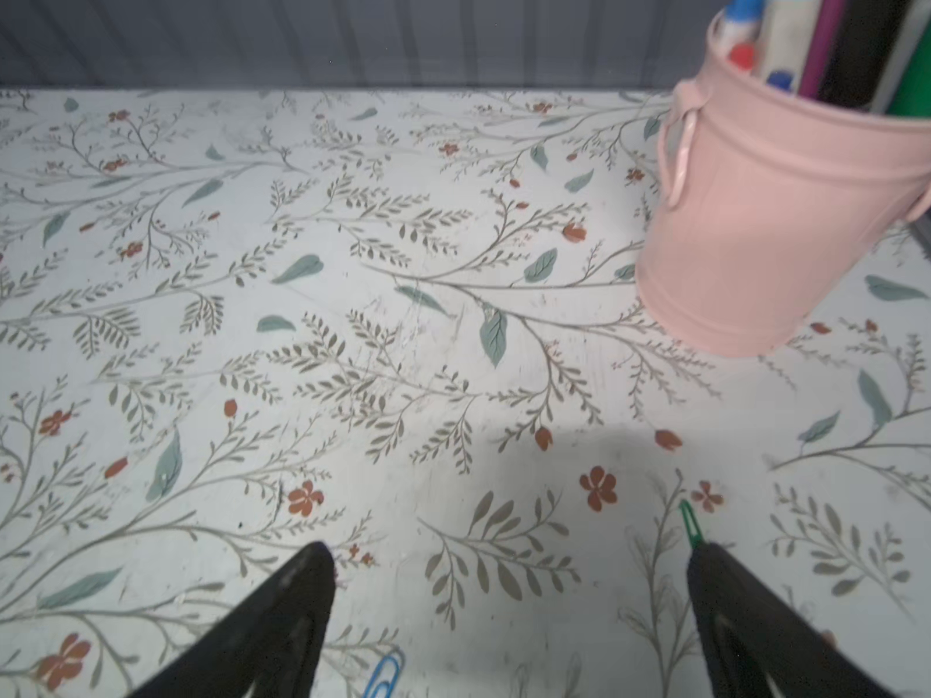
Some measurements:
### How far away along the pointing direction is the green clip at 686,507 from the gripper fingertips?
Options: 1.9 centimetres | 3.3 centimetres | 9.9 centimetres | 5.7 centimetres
5.7 centimetres

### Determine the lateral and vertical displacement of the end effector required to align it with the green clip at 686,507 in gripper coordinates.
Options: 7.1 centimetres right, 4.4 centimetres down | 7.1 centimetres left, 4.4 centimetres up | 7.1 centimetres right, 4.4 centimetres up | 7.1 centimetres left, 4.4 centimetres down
7.1 centimetres right, 4.4 centimetres down

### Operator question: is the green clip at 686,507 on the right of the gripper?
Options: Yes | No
Yes

